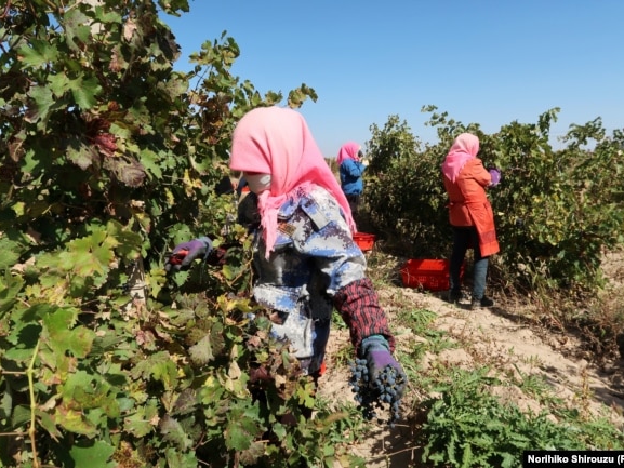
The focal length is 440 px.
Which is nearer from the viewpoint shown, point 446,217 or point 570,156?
point 570,156

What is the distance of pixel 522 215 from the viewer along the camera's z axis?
15.7 feet

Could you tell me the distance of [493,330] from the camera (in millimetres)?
4208

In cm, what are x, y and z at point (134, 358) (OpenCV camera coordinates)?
(-46, 32, 115)

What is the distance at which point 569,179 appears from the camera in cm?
467

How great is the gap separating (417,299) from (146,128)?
3896mm

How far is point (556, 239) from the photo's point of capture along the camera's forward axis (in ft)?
14.8

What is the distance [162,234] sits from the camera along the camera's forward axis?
6.19 feet

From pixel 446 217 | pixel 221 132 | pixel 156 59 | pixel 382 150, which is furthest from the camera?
pixel 382 150

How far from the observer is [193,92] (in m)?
1.98

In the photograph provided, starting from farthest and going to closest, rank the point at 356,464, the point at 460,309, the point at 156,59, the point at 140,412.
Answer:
the point at 460,309
the point at 356,464
the point at 156,59
the point at 140,412

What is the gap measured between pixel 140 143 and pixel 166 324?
2.05 ft

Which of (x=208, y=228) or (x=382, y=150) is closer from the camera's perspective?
(x=208, y=228)

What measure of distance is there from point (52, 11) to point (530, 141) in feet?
15.3

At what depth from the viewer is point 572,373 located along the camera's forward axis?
11.4 feet

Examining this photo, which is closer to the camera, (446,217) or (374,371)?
(374,371)

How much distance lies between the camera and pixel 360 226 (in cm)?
815

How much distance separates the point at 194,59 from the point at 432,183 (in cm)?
465

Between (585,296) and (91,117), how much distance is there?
4.94 meters

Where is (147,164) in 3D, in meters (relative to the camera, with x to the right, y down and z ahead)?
(-0.53, -0.22, 1.42)

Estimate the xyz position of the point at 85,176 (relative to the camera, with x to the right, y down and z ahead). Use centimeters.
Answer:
(-64, -16, 125)

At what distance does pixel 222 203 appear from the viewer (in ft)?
9.54

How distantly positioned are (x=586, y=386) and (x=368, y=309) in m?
2.48
